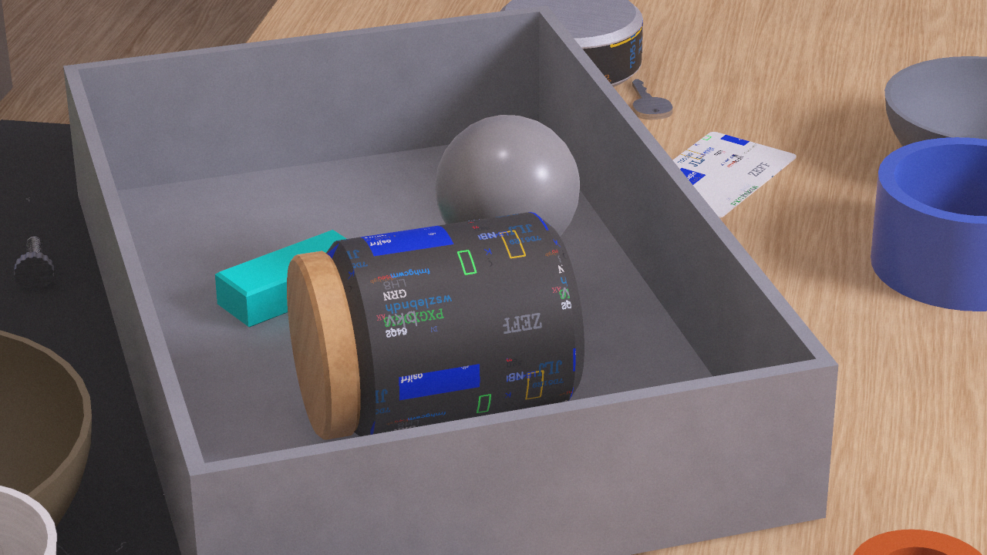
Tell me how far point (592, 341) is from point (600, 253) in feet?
0.275

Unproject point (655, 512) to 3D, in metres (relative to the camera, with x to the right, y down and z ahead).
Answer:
(0.065, 0.095, 0.890)

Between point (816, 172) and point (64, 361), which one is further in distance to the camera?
point (816, 172)

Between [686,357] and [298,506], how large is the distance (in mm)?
250

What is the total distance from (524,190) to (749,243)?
0.178 meters

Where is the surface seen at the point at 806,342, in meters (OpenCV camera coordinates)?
(0.126, 0.026, 0.895)

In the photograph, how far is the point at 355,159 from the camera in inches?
47.15

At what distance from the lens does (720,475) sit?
0.891m

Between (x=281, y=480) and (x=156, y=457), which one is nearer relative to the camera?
(x=281, y=480)

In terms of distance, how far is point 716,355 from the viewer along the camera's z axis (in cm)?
99.8

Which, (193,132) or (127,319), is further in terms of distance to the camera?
(193,132)

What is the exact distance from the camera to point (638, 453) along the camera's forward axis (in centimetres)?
87.3

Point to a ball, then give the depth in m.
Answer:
[507, 173], 0.991 m

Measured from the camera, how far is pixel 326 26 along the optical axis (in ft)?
4.483

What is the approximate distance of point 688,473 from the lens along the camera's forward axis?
886mm

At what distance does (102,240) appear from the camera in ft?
3.465

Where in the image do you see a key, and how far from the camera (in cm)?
(650,104), 125.9 cm

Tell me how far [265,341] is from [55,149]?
0.248 m

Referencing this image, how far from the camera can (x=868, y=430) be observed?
0.978 metres
